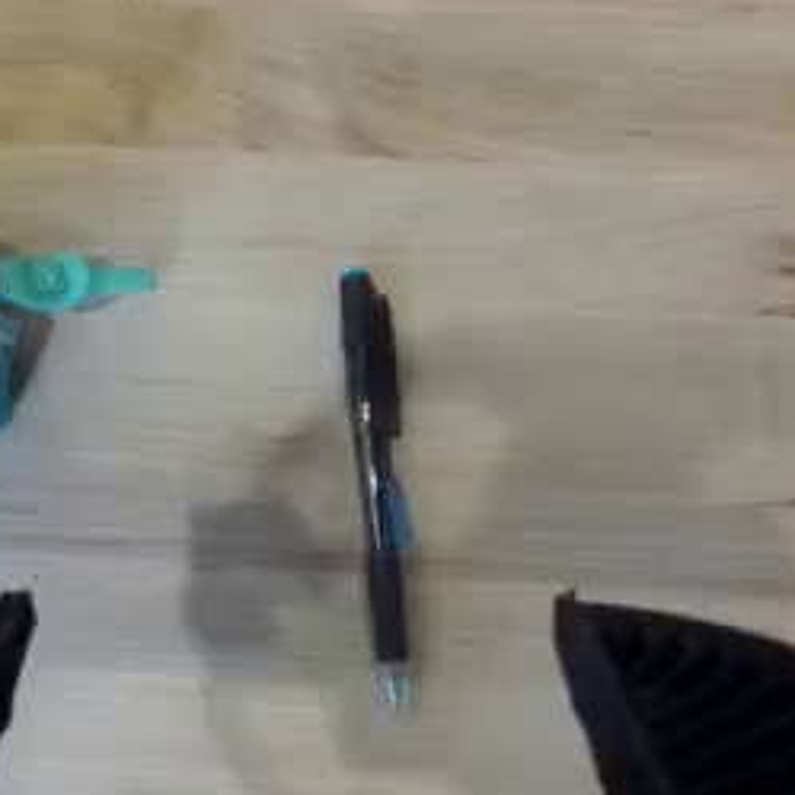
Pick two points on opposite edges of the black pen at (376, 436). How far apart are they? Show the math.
True span ≈ 14.6 cm
Endpoints: (363, 268), (397, 708)
Apparent span = √((397 - 363)² + (708 - 268)²) = 441 px
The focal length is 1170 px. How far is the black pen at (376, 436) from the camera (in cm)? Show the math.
Depth = focal length × true span / apparent span = 1170 × 14.6 / 441 = 38.7 cm
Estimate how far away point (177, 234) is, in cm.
38.9
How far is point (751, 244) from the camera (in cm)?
37.8
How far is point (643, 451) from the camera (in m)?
0.385
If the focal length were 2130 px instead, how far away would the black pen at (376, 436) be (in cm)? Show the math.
Depth = focal length × true span / apparent span = 2130 × 14.6 / 441 = 70.5 cm
